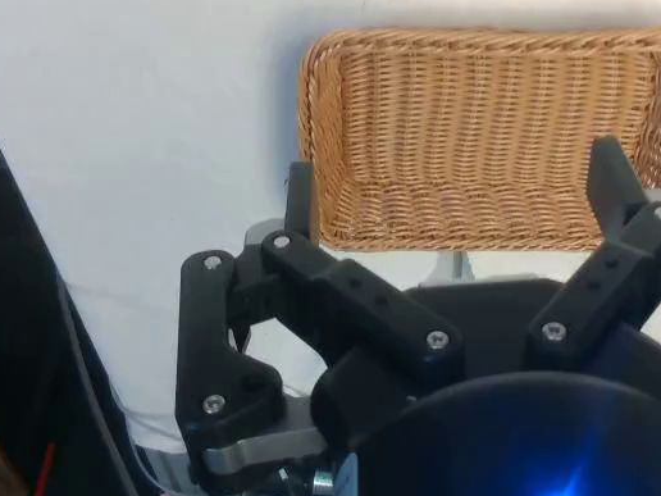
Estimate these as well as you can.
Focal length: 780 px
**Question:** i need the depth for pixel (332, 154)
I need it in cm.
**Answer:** approx. 61.3 centimetres

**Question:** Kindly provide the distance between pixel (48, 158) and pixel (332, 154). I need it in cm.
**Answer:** approx. 24.1 centimetres

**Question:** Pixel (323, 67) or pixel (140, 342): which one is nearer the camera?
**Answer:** pixel (323, 67)

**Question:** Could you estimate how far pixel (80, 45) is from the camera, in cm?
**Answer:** approx. 59.1 centimetres

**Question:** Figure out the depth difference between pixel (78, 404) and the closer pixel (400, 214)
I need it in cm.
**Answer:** approx. 53.7 centimetres

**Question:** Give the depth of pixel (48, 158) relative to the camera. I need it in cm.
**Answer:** approx. 66.3 centimetres

